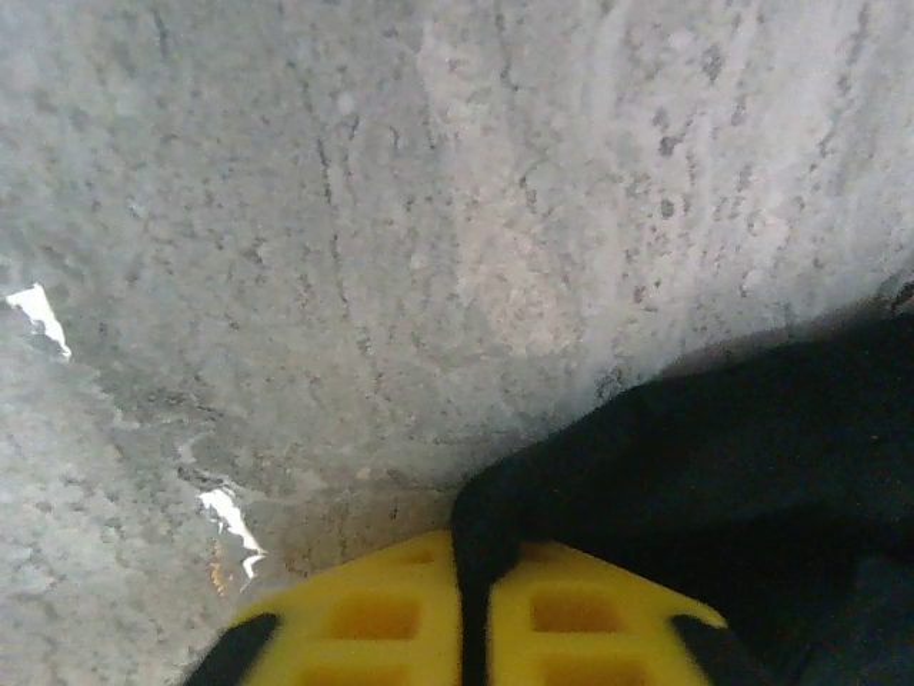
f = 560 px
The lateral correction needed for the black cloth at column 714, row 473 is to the right.
